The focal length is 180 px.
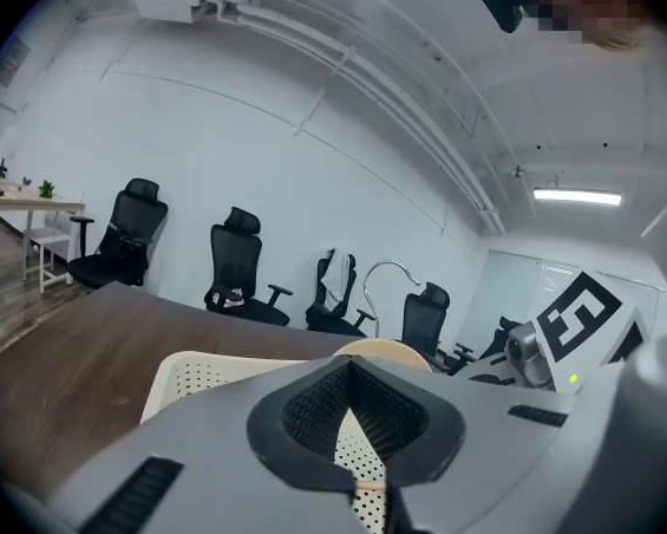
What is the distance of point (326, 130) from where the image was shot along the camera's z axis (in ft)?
5.441

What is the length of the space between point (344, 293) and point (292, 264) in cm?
62.2

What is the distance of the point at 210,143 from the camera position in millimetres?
1292

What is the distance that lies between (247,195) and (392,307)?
7.129 feet

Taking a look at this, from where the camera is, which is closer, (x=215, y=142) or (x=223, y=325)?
(x=223, y=325)

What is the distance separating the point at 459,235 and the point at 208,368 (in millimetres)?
3613

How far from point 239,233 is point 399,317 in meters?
2.252

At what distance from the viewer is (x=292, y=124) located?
1521mm

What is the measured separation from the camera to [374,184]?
6.471 feet

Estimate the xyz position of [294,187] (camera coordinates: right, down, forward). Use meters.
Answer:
(-0.389, -0.781, 1.660)

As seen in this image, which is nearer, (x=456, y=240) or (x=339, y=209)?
(x=339, y=209)

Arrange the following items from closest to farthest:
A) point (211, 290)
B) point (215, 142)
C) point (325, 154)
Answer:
point (211, 290) → point (215, 142) → point (325, 154)

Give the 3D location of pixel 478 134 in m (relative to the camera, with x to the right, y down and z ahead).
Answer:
(2.213, -2.101, 1.883)

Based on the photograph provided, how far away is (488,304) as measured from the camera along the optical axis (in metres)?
2.524

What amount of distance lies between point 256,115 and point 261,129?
170 millimetres

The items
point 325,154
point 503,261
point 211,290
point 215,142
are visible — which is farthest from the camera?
point 503,261

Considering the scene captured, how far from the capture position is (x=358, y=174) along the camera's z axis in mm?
1875

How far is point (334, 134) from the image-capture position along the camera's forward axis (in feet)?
5.567

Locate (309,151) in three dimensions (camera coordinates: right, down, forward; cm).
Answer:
(-25.5, -117.4, 164.2)

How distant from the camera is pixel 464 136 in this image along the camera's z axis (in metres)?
2.012

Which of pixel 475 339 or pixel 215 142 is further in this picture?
pixel 475 339

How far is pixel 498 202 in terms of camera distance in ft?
8.646

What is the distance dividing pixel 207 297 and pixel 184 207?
2.855 feet
